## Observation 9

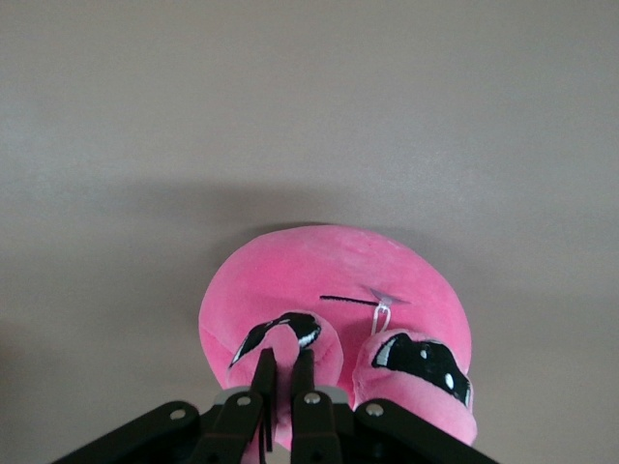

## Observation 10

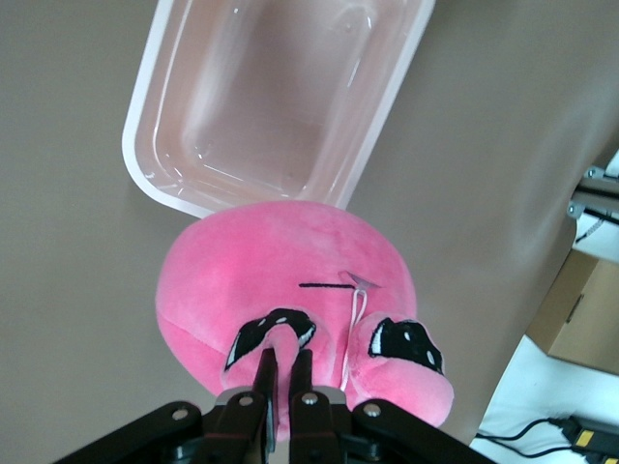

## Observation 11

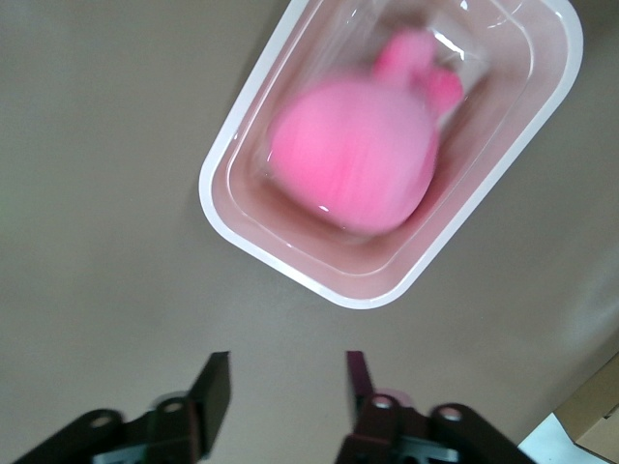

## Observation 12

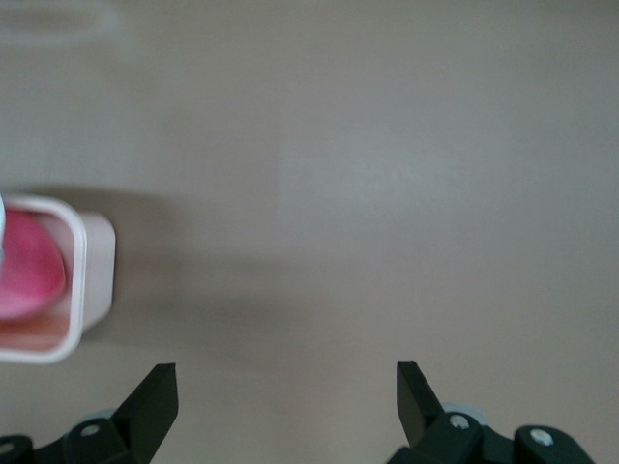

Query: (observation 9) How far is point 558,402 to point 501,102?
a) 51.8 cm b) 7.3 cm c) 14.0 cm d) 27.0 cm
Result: d
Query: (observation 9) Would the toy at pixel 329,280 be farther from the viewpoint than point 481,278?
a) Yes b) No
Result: b
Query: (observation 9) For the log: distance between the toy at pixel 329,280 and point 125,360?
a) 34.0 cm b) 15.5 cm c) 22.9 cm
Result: c
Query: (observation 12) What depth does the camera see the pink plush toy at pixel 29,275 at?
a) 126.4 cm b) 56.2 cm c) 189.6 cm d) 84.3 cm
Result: b
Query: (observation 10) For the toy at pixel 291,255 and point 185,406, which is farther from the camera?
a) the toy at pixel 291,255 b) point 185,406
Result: a
